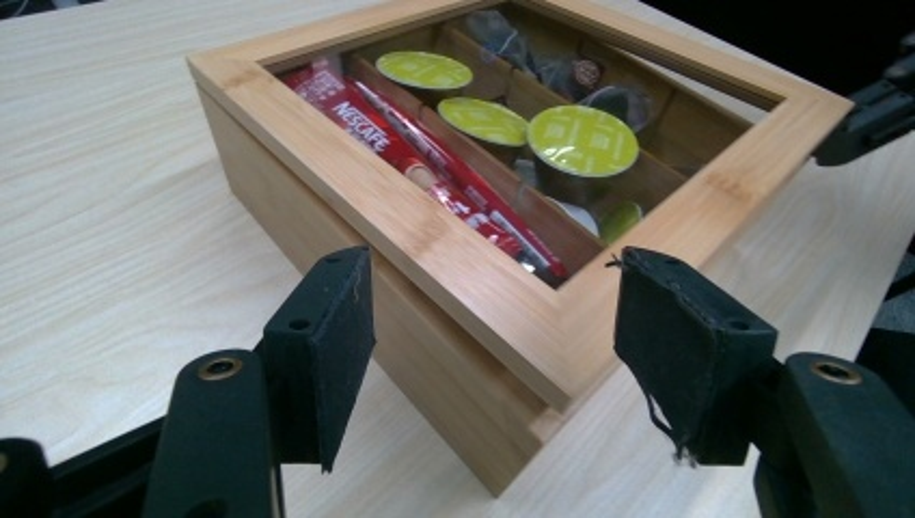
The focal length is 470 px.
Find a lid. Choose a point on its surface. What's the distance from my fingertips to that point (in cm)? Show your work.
Where the fingertips would meet: at (497, 290), depth ~ 11.4 cm
Lid: at (583, 141), depth ~ 22.3 cm
Ahead = object depth - fingertip depth = 22.3 - 11.4 = 10.9 cm
Right of the fingertips ~ 5.0 cm
Down from the fingertips ~ -6.4 cm
Distance = sqrt(ahead**2 + right**2 + down**2) = sqrt(10.9**2 + 5.0**2 + (-6.4)**2) = 13.6 cm
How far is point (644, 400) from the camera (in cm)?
23.2
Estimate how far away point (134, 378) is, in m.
0.210
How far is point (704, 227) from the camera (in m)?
0.166
